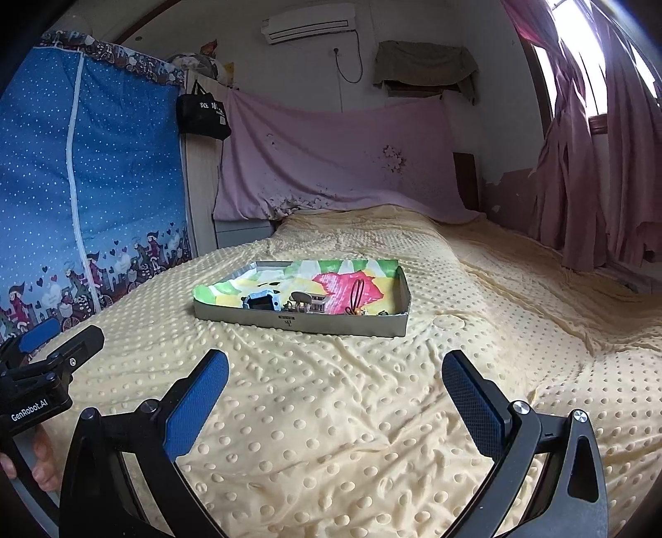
(1) Assess if the surface at [323, 445] is at a larger distance from the camera than the surface at [467, 92].
[A] Yes
[B] No
Solution: B
(2) Range to the surface at [238, 348]?
[A] 5.6 in
[B] 2.6 in
[C] 12.2 in
[D] 26.4 in
Solution: C
(3) How far is the surface at [238, 348] from the surface at [323, 445]?
[A] 3.8 in
[B] 7.1 in
Solution: B
